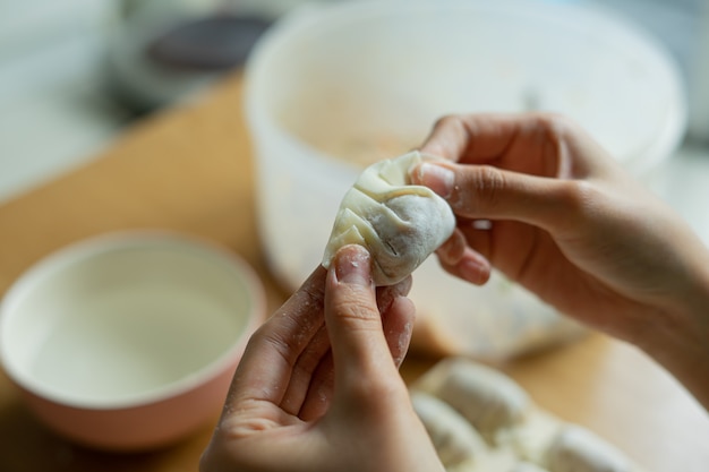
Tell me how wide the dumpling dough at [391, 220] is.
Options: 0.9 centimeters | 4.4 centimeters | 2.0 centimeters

4.4 centimeters

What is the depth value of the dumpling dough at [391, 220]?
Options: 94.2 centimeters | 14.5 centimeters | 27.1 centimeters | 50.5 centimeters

50.5 centimeters

